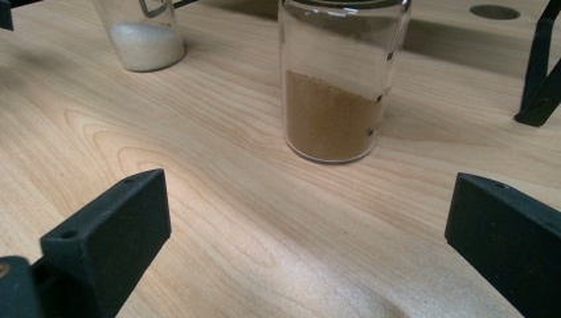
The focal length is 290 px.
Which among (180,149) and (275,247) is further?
(180,149)

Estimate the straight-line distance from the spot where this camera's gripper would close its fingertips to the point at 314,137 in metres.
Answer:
0.03

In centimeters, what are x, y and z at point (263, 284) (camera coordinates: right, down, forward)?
(-0.5, 4.3, 9.9)

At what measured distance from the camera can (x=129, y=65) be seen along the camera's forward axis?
0.683 ft

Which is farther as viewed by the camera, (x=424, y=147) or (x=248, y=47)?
(x=248, y=47)

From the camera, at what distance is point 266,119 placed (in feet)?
0.53

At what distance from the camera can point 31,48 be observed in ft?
0.81

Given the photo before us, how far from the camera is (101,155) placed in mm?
147

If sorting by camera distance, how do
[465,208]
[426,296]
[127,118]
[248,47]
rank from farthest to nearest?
[248,47]
[127,118]
[426,296]
[465,208]

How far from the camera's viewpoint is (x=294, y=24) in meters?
0.10

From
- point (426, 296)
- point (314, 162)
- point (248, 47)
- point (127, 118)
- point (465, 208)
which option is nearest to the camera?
point (465, 208)

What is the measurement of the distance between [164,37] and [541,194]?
0.752ft

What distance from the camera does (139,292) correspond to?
0.322 ft

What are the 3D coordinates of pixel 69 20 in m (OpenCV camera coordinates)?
(-0.216, -0.143, 0.293)

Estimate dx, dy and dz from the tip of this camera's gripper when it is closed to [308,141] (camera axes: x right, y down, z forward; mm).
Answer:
(4, -17, 20)

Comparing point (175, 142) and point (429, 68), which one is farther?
point (429, 68)

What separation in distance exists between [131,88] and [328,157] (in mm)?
144

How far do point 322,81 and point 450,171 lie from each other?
7.4 cm

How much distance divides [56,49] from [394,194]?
0.942ft

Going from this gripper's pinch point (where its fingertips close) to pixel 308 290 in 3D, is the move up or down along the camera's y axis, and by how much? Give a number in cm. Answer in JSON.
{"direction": "down", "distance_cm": 3.6}

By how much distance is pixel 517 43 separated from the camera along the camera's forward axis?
22.1cm

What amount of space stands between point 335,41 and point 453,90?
4.53 inches

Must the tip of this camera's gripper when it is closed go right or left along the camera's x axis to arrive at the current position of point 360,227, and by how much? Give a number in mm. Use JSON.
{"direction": "right", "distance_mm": 23}

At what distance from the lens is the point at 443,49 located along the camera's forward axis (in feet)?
0.71

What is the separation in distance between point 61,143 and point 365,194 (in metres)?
0.16

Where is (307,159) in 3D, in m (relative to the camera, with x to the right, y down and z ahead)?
(0.014, 0.000, 0.141)

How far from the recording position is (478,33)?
0.773ft
